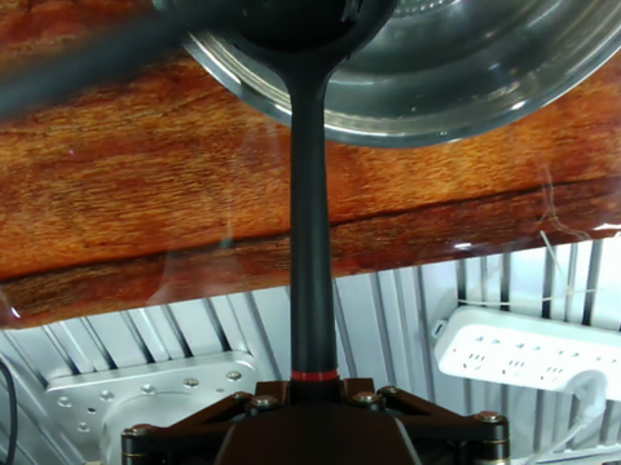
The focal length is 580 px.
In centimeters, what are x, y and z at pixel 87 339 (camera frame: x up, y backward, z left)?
(-10.5, -58.1, 22.0)

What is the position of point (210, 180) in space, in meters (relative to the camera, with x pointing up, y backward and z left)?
(0.042, -0.474, 0.081)

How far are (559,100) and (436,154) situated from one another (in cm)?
9.7

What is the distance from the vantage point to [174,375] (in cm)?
59.8

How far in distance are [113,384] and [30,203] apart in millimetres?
220

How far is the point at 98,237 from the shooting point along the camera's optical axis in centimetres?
50.5

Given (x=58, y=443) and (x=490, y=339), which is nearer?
(x=490, y=339)

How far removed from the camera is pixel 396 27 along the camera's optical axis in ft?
1.273

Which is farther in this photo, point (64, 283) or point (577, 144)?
point (64, 283)

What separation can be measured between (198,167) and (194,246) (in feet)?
0.265

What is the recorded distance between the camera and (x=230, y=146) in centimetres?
45.5

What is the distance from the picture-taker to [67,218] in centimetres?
49.4

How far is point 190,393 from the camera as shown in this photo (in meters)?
0.613

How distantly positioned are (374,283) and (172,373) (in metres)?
0.228

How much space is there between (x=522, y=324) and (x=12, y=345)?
501mm

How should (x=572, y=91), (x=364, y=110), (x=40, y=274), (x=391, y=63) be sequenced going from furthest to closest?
(x=40, y=274)
(x=572, y=91)
(x=391, y=63)
(x=364, y=110)

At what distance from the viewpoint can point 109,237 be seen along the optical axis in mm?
506

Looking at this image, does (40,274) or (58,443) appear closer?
(40,274)

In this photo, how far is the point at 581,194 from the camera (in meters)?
0.492

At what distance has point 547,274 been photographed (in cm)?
54.6

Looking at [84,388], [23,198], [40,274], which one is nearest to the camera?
[23,198]

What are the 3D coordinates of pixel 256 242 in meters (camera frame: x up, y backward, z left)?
(-0.009, -0.513, 0.047)

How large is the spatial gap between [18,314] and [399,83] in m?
0.416
